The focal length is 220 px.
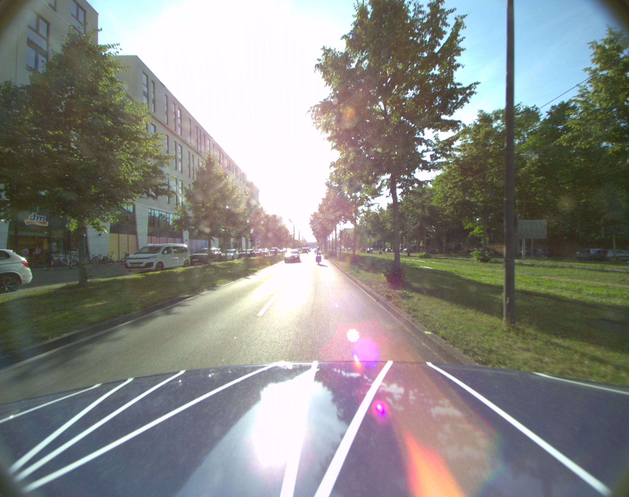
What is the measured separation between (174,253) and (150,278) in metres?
4.79

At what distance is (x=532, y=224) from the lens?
2423 centimetres

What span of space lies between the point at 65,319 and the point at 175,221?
12.8 meters

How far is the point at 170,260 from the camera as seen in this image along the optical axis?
52.5 ft

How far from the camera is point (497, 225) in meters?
42.5

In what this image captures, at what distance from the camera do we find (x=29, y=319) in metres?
5.34

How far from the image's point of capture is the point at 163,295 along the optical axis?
8051mm

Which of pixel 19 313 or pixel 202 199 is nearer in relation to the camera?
pixel 19 313

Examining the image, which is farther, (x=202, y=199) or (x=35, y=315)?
(x=202, y=199)

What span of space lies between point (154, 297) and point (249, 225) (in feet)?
62.4

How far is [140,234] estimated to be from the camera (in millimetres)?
27587

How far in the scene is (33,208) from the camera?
6.28m

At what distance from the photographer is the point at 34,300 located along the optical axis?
6.99 meters

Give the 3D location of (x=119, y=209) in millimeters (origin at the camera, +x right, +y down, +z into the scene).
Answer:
(-8090, -1710, 9079)

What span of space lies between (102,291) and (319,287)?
27.2 feet

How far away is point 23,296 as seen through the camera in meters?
7.43

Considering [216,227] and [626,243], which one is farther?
[626,243]

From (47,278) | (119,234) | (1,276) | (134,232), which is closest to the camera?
(1,276)

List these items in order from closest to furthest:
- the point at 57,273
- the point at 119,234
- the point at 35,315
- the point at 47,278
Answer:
1. the point at 35,315
2. the point at 47,278
3. the point at 57,273
4. the point at 119,234

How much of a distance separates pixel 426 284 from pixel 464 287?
139cm

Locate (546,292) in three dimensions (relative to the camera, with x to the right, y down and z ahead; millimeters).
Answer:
(7650, 1375, 7333)

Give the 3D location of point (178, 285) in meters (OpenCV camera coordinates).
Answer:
(-6.44, 1.64, 10.34)

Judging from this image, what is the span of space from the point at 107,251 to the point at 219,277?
19055mm
